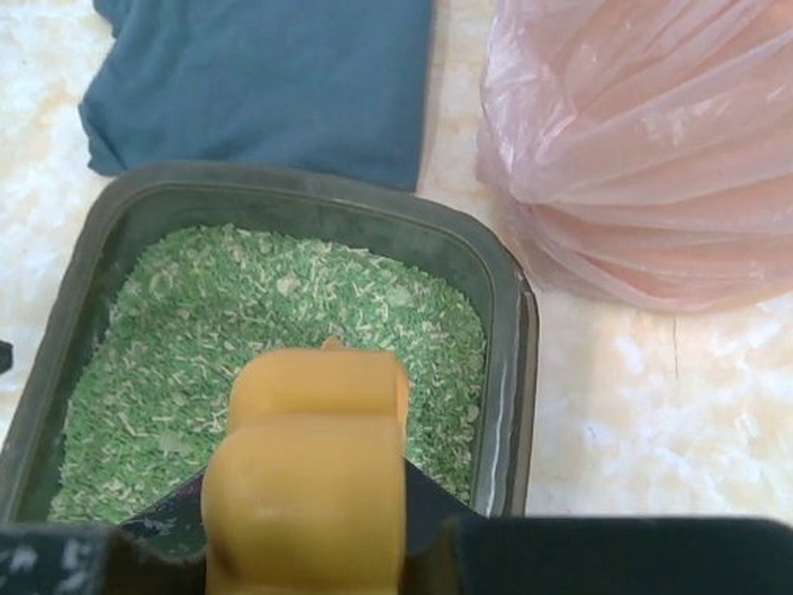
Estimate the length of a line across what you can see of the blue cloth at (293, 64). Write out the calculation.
Physical size ~ 22.2 cm
Edge pixels: (108, 55), (426, 72)
Apparent size = sqrt((426 - 108)**2 + (72 - 55)**2) = 318 px
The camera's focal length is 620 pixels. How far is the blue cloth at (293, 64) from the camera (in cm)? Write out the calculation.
Depth = focal length * physical size / apparent size = 620 * 22.2 / 318 = 43.3 cm
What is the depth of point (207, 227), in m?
0.393
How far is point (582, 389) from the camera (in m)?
0.380
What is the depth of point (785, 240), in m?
0.246
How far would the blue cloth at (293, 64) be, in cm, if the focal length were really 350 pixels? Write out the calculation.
Depth = focal length * physical size / apparent size = 350 * 22.2 / 318 = 24.4 cm
